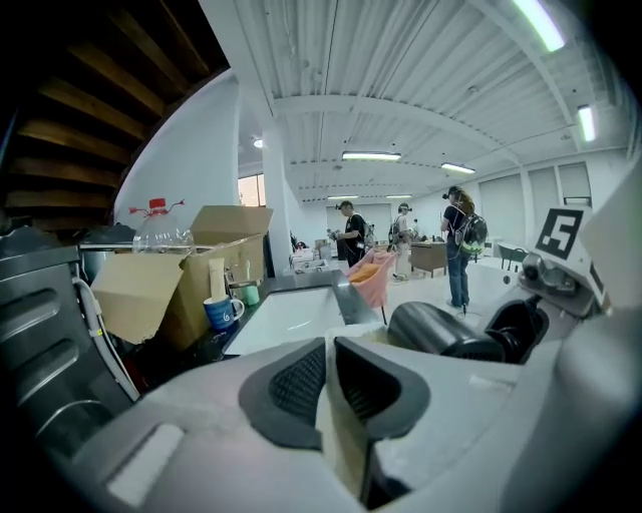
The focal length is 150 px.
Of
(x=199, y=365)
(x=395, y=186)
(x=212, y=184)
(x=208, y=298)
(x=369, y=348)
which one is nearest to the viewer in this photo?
(x=369, y=348)

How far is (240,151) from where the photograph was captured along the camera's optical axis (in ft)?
8.619

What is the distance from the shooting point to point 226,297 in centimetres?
37.5

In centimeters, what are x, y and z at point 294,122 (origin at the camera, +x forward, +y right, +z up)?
(177.4, -46.2, 206.5)

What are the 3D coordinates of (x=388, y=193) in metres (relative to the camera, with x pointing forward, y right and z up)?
(4.069, 1.864, 1.977)

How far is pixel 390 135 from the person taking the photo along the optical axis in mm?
2086

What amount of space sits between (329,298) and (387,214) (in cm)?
447.0

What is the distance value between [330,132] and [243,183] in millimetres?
3062

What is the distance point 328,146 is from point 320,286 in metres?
2.934

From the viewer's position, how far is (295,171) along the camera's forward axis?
10.770 feet

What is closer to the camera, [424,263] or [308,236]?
[424,263]

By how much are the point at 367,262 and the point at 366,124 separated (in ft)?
7.160

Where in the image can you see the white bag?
(339,441)

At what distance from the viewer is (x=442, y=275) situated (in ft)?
9.376

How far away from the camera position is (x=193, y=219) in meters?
0.936

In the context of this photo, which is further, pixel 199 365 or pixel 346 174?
pixel 346 174

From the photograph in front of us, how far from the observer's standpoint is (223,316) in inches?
13.65

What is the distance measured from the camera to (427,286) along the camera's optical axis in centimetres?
246.8
